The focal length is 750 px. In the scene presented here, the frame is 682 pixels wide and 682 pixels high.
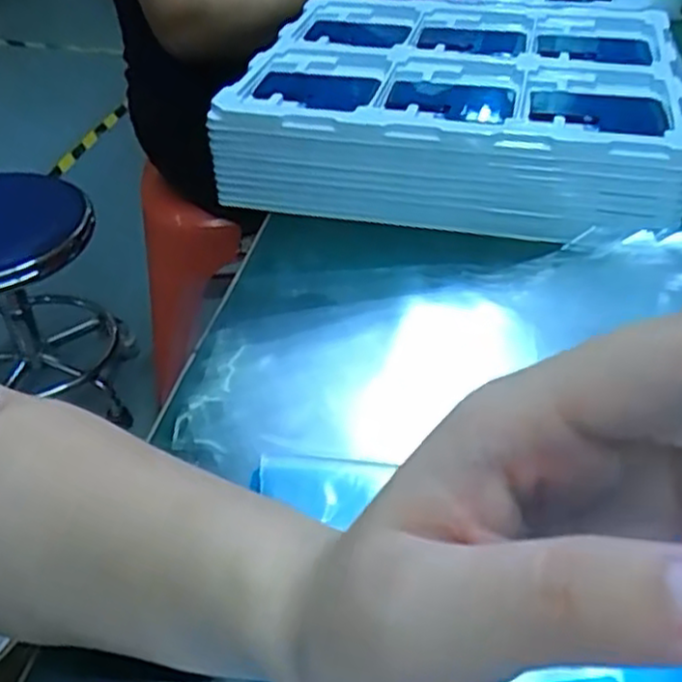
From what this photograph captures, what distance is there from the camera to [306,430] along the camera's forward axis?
14.57 inches

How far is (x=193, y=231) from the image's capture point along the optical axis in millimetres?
1087

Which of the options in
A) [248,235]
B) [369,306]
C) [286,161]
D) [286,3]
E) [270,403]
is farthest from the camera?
[248,235]

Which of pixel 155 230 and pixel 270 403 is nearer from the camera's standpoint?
pixel 270 403

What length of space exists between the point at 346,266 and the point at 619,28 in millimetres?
336

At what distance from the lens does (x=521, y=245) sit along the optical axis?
51.8cm

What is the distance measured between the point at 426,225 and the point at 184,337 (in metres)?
0.82

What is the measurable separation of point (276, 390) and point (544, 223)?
0.731 feet

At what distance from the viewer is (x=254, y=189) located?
0.54 meters

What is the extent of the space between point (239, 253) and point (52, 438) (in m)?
0.80

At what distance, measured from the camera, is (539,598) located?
0.370ft

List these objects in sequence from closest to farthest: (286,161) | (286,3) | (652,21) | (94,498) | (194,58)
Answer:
(94,498)
(286,161)
(652,21)
(286,3)
(194,58)

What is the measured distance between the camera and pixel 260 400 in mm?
392

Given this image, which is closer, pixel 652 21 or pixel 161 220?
pixel 652 21

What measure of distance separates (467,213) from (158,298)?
2.682 feet

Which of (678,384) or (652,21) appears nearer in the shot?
(678,384)

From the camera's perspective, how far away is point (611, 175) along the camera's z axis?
0.47m

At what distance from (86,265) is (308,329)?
1.14 meters

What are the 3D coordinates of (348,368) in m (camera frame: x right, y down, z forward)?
(0.004, 0.015, 0.410)

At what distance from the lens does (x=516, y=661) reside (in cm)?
12.1

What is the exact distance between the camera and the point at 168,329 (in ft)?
4.21

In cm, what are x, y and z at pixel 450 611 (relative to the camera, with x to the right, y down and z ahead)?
(1.8, 4.4, 12.1)

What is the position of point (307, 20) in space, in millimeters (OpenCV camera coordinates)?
(-30, -289, 684)
